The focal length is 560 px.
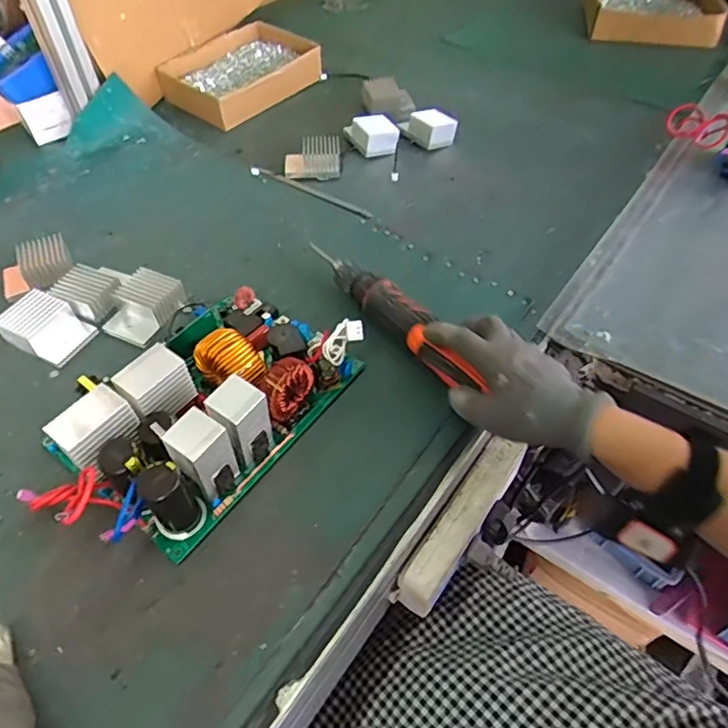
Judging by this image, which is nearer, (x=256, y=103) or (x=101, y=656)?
(x=101, y=656)

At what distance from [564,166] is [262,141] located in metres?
0.47

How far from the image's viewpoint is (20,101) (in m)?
0.76

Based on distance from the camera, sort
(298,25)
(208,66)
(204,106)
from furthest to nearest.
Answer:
1. (298,25)
2. (208,66)
3. (204,106)

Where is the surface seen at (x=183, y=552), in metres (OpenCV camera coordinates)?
(-0.132, 0.138, 0.409)

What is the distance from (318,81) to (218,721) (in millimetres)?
858

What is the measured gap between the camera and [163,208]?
68.9cm

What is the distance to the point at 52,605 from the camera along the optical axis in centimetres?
38.8

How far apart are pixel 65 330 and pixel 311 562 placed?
0.33 m

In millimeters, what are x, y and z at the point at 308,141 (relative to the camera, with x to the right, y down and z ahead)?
(-72, -291, 734)

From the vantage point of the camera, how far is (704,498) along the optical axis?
1.271 feet

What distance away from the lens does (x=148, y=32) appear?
0.83m

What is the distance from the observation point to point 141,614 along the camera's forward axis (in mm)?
386

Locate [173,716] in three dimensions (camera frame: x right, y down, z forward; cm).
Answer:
(-11.8, 21.8, 34.7)

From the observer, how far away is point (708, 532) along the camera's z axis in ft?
1.32

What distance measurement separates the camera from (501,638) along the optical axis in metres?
0.53

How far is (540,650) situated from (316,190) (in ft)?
1.85

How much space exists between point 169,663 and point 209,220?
0.47 meters

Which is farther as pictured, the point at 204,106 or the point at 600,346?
the point at 204,106

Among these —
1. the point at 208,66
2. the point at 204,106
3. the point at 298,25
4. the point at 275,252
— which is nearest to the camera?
the point at 275,252

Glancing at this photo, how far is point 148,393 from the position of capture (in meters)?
0.42

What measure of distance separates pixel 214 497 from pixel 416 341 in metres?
0.21

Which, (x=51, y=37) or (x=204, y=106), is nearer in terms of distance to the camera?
(x=51, y=37)
